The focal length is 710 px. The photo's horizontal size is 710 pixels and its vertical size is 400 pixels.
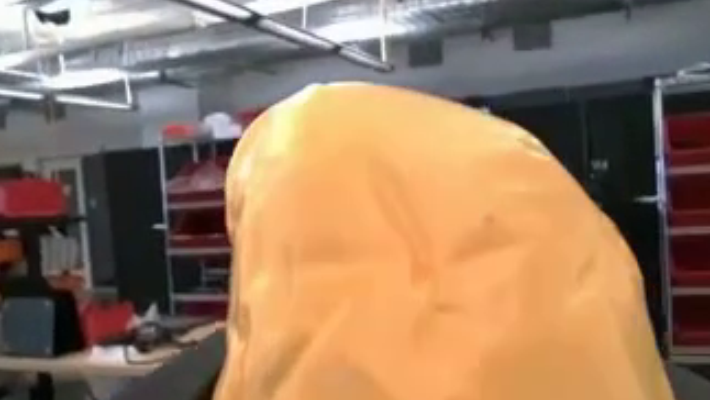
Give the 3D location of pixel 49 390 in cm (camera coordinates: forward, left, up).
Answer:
(243.0, 106.9, -66.5)

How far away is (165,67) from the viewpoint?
5.313m

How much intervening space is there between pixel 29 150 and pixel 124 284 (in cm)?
124.6

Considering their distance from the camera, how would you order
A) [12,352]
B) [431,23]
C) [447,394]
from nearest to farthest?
[447,394] → [12,352] → [431,23]

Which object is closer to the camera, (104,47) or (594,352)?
(594,352)

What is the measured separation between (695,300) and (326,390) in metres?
4.058

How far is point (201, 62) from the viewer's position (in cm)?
531.9

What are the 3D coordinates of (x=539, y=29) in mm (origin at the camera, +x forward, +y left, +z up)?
(4867, -1236, 1138)

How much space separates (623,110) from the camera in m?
4.093

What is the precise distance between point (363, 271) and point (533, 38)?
506.1cm

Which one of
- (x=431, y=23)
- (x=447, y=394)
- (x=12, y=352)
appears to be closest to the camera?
(x=447, y=394)

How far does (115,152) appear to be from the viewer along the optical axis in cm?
526.4

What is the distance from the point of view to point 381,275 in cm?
8.0

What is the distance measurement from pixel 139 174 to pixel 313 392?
5382 mm

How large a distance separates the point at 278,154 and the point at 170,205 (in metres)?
5.182

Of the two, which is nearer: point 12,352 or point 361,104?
point 361,104

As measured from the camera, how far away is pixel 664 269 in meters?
3.745

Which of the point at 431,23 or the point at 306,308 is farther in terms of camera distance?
the point at 431,23

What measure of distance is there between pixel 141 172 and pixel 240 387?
5.372 metres

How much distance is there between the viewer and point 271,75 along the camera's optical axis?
17.364 feet

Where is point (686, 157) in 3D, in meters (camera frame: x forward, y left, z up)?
(3.783, -1.746, 0.223)

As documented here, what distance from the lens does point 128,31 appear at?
5045 millimetres

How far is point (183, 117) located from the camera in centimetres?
536.1
